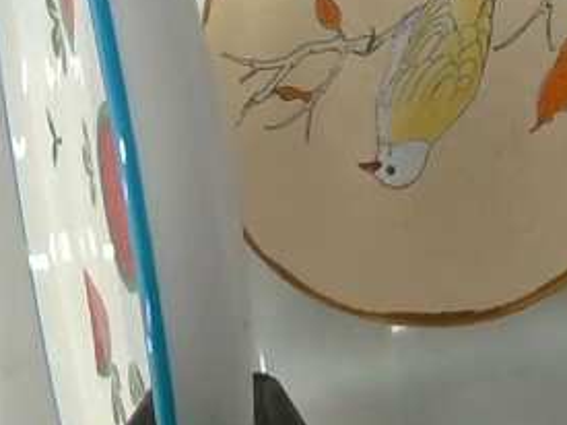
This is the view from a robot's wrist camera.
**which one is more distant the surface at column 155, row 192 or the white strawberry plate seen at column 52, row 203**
white strawberry plate seen at column 52, row 203

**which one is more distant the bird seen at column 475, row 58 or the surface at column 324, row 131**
surface at column 324, row 131

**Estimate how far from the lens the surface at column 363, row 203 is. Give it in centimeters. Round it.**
30

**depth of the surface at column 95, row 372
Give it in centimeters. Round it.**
24

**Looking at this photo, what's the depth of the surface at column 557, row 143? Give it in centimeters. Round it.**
25

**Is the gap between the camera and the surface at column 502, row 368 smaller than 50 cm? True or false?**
true

